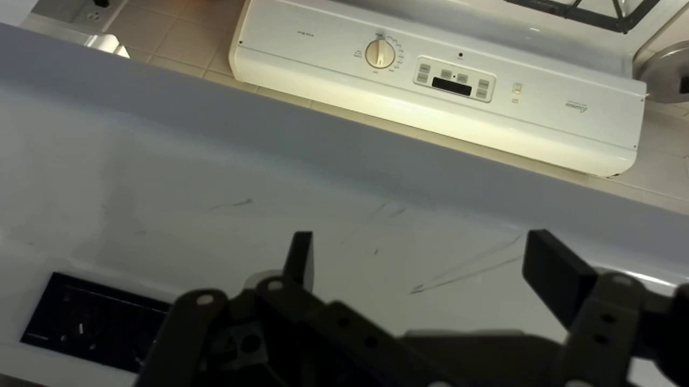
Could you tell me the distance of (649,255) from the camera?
192mm

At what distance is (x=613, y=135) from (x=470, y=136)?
25.7 centimetres

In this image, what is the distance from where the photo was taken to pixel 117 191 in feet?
0.734

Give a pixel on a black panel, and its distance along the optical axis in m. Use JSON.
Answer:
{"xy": [96, 322], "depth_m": 0.282}

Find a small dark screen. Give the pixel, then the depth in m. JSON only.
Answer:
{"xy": [450, 86], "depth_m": 0.725}

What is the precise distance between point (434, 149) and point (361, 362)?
144 millimetres

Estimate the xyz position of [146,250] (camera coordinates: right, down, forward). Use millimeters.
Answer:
(-134, 36, 263)

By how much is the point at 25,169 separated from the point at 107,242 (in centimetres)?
6.6

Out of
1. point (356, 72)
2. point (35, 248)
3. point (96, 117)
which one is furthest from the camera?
point (356, 72)

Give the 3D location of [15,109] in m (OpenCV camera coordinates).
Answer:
(-0.163, -0.043, 0.195)

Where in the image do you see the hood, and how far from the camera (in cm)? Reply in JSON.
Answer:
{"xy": [188, 172], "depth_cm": 20.1}

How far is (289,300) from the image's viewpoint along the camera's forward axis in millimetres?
107

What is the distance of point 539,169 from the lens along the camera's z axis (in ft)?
2.663

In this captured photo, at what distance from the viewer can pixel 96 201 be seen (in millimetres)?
235

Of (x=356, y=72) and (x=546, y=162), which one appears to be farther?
(x=546, y=162)

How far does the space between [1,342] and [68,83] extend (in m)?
0.212

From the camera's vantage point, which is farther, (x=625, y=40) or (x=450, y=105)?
(x=625, y=40)

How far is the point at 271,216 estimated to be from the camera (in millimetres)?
214

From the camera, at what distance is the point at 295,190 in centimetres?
19.7

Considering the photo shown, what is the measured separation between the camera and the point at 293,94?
2.520ft

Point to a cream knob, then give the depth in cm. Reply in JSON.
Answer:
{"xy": [380, 53], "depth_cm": 72.5}
